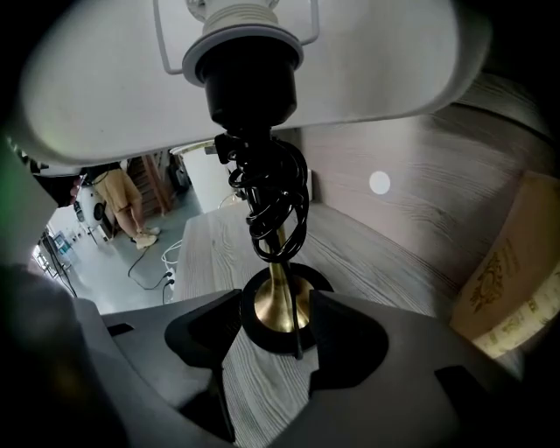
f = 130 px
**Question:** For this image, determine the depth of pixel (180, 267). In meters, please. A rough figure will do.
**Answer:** 0.26 meters

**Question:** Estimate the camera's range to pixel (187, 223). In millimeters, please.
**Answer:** 429 millimeters

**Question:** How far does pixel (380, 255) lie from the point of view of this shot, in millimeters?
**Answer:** 231 millimeters

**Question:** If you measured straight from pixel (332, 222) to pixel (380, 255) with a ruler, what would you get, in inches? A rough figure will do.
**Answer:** 6 inches

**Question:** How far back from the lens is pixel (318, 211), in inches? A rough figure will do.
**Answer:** 16 inches

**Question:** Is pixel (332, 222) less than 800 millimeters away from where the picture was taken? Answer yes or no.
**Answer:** yes

